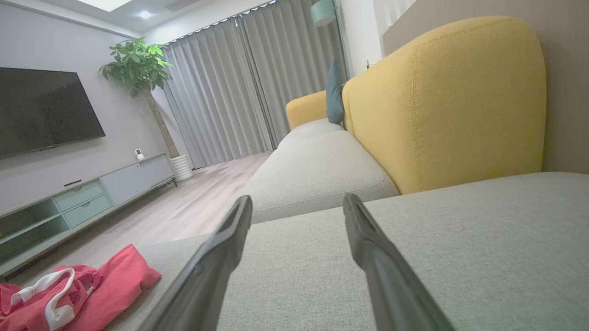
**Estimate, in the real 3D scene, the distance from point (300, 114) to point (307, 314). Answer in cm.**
277.7 cm

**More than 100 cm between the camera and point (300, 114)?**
Yes

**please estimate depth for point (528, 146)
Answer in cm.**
48.3 cm

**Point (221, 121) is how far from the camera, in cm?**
381.0 cm

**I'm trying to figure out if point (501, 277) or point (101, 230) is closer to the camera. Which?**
Point (501, 277)

